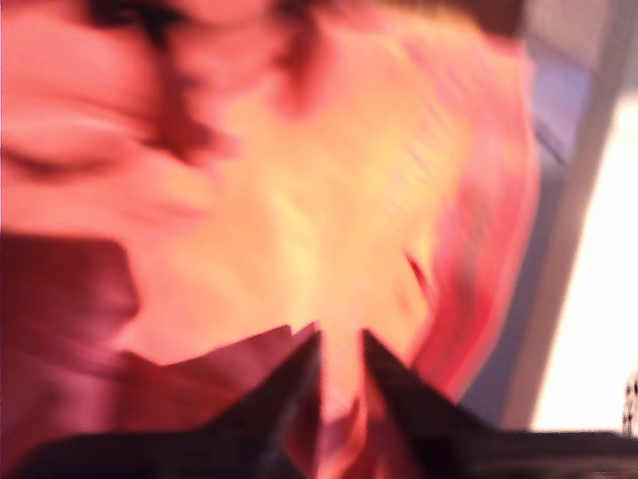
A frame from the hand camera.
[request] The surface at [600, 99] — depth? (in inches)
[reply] 10 inches
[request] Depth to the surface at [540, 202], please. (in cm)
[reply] 24 centimetres
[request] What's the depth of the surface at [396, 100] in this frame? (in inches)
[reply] 7 inches
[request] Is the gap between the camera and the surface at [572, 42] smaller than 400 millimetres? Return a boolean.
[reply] true
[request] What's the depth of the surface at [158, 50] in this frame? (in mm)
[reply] 147 millimetres
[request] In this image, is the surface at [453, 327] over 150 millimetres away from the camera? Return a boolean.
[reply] true
